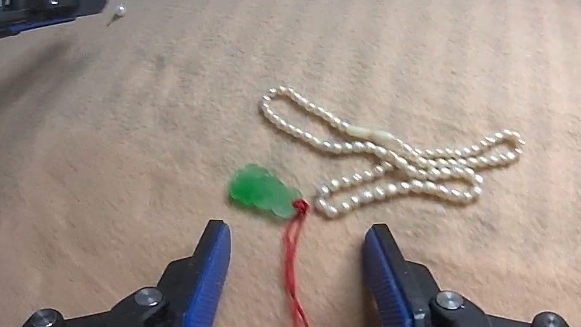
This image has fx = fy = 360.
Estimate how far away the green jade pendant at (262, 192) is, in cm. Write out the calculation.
True span ≈ 1.7 cm
Edge pixels: (256, 211), (270, 172)
Span in pixels = √((270 − 256)² + (211 − 172)²) = 41 px
Depth = focal length × true span ÷ span in pixels = 360 × 1.7 ÷ 41 = 14.9 cm
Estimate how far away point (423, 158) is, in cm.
13.2
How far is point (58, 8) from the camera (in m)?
0.152
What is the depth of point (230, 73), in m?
0.174
